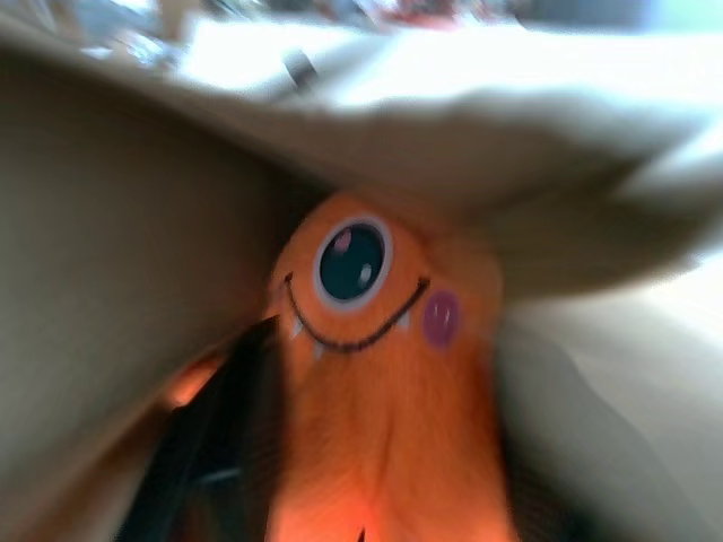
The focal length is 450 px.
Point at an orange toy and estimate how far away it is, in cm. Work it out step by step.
Location: (392, 452)
Edges: (287, 368), (489, 368)
Apparent span = 489 - 287 = 202 px
Actual span ≈ 3.7 cm
Distance = focal length * actual span / apparent span = 450 * 3.7 / 202 = 8.2 cm
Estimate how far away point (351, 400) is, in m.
0.083
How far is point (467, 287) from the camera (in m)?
0.082
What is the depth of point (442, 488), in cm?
7.4
